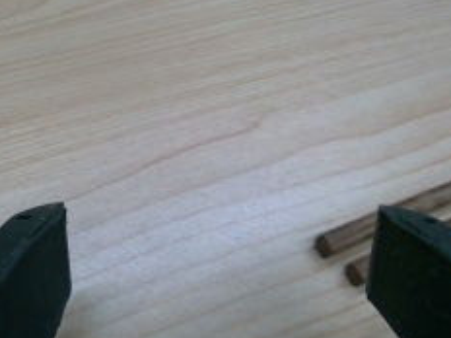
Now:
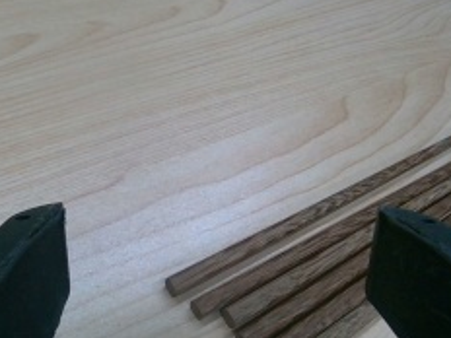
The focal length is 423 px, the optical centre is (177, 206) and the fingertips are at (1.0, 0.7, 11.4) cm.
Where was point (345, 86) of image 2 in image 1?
out of view
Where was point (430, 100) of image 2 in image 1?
out of view
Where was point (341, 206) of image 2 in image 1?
out of view
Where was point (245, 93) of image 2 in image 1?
[390, 42]
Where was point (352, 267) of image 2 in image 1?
out of view
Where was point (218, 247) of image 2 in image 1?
[372, 207]
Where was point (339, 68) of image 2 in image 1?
out of view
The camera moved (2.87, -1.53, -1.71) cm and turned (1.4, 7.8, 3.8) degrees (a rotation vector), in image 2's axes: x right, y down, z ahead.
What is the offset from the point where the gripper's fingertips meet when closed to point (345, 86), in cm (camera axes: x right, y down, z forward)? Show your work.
Match in image 1: out of view, so can't triangulate
Estimated depth: about 23.3 cm
Right of the camera = (x - centre x) * depth / focal length = (345 - 177) * 23.3 / 423 = 9.3 cm
Down from the camera = (y - centre y) * depth / focal length = (86 - 206) * 23.3 / 423 = -6.6 cm
Offset = (right, down, depth) - fingertips = (9.3, -6.6, 23.3) - (1.0, 0.7, 11.4) = (8.3, -7.3, 11.9) cm
Would the fingertips close on that exact spot? no
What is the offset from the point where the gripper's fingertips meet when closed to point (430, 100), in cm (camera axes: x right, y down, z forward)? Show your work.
Match in image 1: out of view, so can't triangulate
Estimated depth: about 24.2 cm
Right of the camera: about 14.6 cm
Down from the camera: about -6.2 cm
Offset = (right, down, depth) - fingertips = (14.6, -6.2, 24.2) - (1.0, 0.7, 11.4) = (13.6, -6.9, 12.8) cm
Would the fingertips close on that exact spot? no
